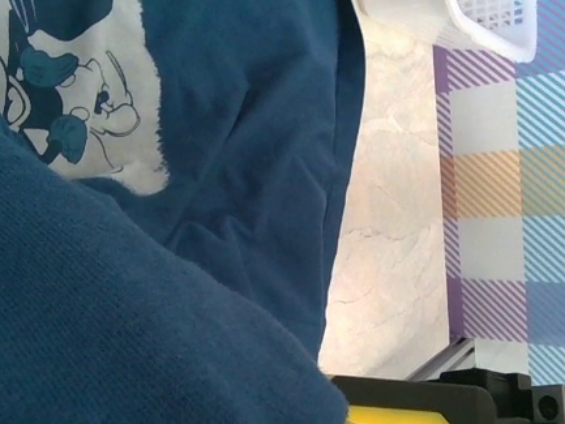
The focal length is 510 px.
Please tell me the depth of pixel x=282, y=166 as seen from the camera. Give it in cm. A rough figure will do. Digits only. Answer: 39
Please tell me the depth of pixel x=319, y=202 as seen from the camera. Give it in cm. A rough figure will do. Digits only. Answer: 42
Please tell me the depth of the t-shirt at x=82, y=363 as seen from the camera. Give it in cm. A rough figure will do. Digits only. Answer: 7
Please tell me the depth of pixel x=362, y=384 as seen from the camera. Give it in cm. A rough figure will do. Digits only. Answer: 11
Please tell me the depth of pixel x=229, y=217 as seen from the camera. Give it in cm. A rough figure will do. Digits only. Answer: 35
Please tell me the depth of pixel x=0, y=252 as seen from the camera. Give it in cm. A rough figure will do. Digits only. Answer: 8
